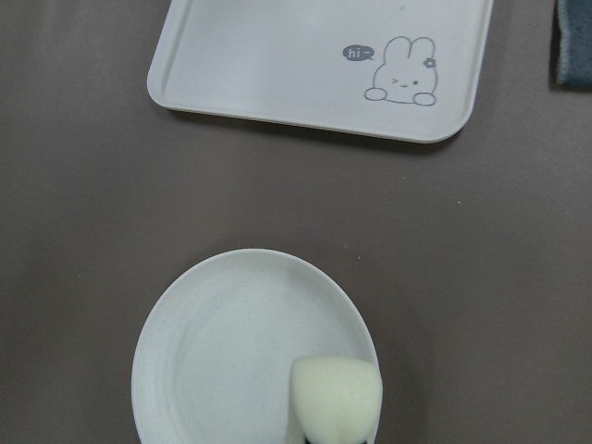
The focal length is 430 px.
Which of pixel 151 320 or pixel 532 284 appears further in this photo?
pixel 151 320

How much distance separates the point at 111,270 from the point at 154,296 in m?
0.054

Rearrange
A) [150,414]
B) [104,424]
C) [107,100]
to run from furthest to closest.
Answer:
[107,100], [104,424], [150,414]

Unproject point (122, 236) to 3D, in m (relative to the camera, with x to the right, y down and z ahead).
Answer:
(-0.168, 0.015, 0.411)

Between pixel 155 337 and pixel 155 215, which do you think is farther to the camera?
pixel 155 215

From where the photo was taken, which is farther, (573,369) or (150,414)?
(150,414)

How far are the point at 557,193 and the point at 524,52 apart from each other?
0.120m

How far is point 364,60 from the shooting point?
379 mm

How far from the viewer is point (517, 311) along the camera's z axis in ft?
1.005

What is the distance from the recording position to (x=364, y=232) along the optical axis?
348 mm

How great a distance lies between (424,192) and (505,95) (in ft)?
0.331

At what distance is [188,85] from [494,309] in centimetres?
34.1

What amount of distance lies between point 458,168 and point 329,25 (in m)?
0.180

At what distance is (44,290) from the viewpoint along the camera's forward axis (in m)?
0.421

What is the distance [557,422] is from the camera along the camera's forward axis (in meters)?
0.286

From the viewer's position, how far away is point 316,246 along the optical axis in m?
0.357

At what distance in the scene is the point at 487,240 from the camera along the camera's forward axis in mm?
322

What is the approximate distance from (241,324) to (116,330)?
0.126 meters

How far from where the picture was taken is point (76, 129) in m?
0.456

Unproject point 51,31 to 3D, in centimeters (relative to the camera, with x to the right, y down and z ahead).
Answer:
(-28.8, -22.1, 49.9)

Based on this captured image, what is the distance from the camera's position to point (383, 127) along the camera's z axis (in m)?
0.361

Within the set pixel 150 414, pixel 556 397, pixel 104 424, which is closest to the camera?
pixel 556 397

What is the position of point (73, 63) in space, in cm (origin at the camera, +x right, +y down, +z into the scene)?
(-25.0, -17.6, 47.8)
